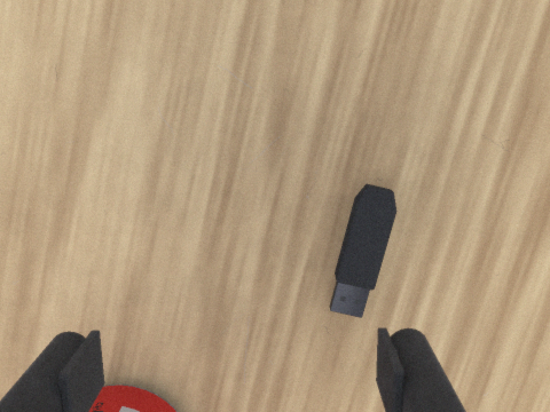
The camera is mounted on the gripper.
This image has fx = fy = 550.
[request] Now find how far the spot at pixel column 470, row 218 is from the USB stick near column 363, row 248. Use millimetres.
[reply] 41 mm
[request] What's the depth to the USB stick near column 363, row 248 in millimetres?
[reply] 191 mm
[request] What's the distance from my viewpoint to the spot at pixel column 228, row 93 in millimetres?
[reply] 191 mm
[request] What's the z-distance of the spot at pixel column 354, row 52 from the camera in millimetres?
[reply] 186 mm
